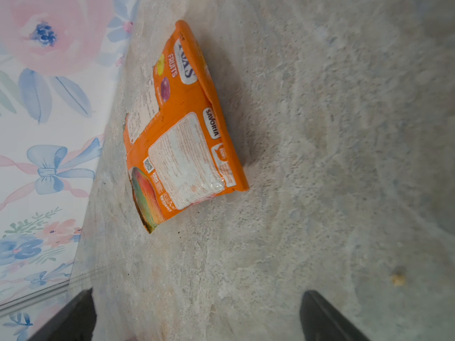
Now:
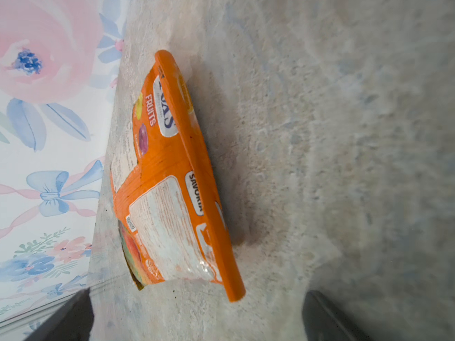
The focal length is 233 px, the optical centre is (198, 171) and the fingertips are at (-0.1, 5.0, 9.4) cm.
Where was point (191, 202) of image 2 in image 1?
[207, 130]
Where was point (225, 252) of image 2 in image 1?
[236, 161]
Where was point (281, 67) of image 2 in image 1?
[276, 27]
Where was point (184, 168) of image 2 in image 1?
[202, 105]
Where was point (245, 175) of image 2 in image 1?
[247, 111]
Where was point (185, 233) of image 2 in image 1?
[202, 154]
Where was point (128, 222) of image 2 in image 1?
[145, 165]
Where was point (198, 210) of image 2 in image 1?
[213, 135]
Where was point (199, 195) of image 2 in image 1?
[214, 123]
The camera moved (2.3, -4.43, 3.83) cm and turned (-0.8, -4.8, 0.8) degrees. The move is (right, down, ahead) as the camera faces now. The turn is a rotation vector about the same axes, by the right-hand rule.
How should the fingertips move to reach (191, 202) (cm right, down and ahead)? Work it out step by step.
Same point in image 1: (207, 130)
Lens distortion: small, but non-square pixels can throw off triangulation
Depth by eye ≈ 11.9 cm
Right of the camera = (x − centre x) × depth ÷ focal length = (191 − 198) × 11.9 ÷ 233 = -0.4 cm
Down from the camera = (y − centre y) × depth ÷ focal length = (202 − 171) × 11.9 ÷ 233 = 1.6 cm
From the fingertips = (right, down, depth) − fingertips = (-0.4, 1.6, 11.9) − (-0.1, 5.0, 9.4) = (-0.3, -3.4, 2.5) cm
Between the fingers? no
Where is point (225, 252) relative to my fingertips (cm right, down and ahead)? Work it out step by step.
Same point in image 1: (236, 161)
Lens distortion: small
Without the rotation = (236, 161) rotated by (0.8, 4.8, -0.8) degrees = (256, 157)
Parallax in y = 157 − 252 = -95 px
Pixels from centre = 157 − 171 = -14 px
Depth = (focal length × move down − pixels from centre × move ahead) ÷ parallax = (233 × (-4.43) − (-14) × 3.83) ÷ (-95) = (-1032.19 − (-53.62)) ÷ (-95) = -978.57 ÷ (-95) = 10.3 cm
Right of the camera ≈ 1.2 cm
Down from the camera ≈ 3.4 cm
From the fingertips = (right, down, depth) − fingertips = (1.2, 3.4, 10.3) − (-0.1, 5.0, 9.4) = (1.3, -1.6, 0.9) cm
Between the fingers? no
